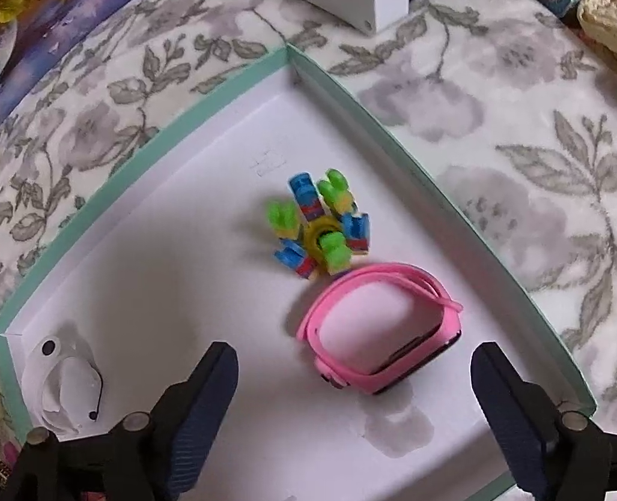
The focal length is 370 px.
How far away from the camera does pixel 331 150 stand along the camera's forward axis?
0.186 metres

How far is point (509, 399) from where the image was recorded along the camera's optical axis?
0.250 ft

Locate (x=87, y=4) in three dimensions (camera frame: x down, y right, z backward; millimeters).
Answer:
(-257, -246, -275)

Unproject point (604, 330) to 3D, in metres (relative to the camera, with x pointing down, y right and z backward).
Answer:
(0.039, 0.138, -0.130)

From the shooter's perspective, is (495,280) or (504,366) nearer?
(504,366)

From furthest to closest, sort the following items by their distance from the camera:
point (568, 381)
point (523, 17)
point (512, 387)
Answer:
point (523, 17) > point (568, 381) > point (512, 387)

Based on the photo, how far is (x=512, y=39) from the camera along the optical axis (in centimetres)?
17.9

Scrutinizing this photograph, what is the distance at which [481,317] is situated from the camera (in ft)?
0.481

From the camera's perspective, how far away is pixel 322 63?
0.205m

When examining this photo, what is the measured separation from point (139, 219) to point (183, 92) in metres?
0.094

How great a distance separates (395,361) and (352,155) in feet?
0.337

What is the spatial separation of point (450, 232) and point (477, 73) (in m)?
0.105

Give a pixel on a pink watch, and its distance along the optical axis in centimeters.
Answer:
[384, 324], 15.7 centimeters

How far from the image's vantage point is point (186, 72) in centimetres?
23.4

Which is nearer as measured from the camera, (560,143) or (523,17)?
(560,143)

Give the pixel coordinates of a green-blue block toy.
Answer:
(324, 228)

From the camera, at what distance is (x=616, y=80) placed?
0.155 metres

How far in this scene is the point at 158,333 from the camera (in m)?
0.186

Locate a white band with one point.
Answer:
(62, 387)

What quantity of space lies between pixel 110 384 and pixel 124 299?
0.173 feet
